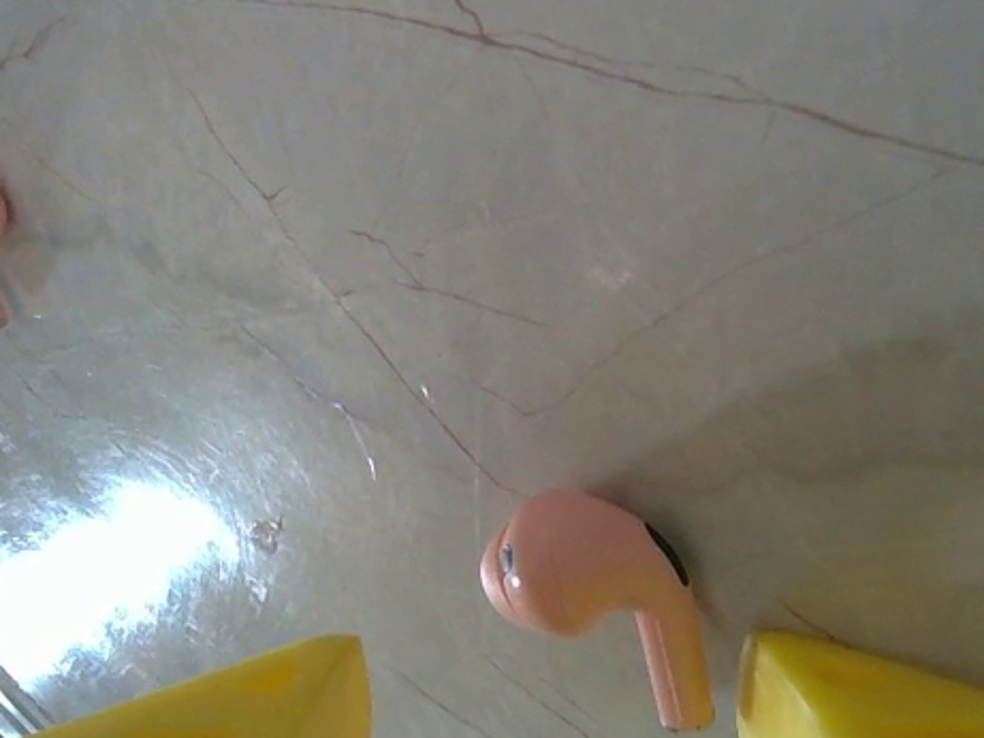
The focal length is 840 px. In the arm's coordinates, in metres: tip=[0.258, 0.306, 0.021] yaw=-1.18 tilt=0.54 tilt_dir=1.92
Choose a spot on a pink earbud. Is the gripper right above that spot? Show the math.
Pink earbud: at (575, 559)
Spot straight below the gripper: (600, 614)
Offset right in the image ≈ 0.002 m
Offset up in the image ≈ 0.016 m
Image right, in the arm's axes = (cos(yaw), sin(yaw)) = (cos(-1.18), sin(-1.18)) = (0.381, -0.925)
Image up, in the arm's axes = (-sin(yaw), cos(yaw)) = (0.925, 0.381)
Move = offset right · image right + offset up · image up = 0.002 · (0.381, -0.925) + 0.016 · (0.925, 0.381) = (0.016, 0.004) m
Goal = tip + move = (0.258, 0.306) + (0.016, 0.004) = (0.274, 0.310) m
Length of the move = √(0.016² + 0.004²) = 0.016 m
Lined up (within 0.02 m)? 0.016 < 0.02, so yes
